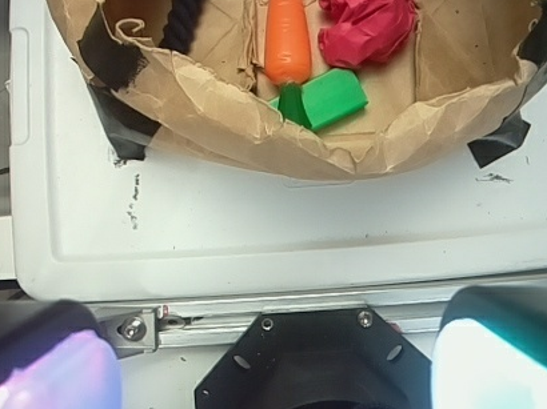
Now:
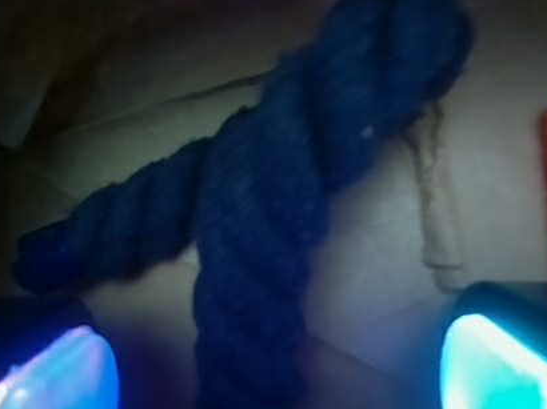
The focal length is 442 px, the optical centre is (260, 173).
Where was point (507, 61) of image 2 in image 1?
out of view
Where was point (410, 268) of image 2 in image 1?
out of view
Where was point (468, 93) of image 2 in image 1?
out of view
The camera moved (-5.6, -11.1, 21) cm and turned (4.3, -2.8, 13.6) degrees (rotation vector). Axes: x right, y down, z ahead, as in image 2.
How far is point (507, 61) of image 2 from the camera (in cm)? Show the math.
Same point in image 1: out of view, so can't triangulate
Depth: about 9.0 cm
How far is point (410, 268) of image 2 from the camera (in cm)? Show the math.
Same point in image 1: out of view, so can't triangulate
Depth: about 8.7 cm
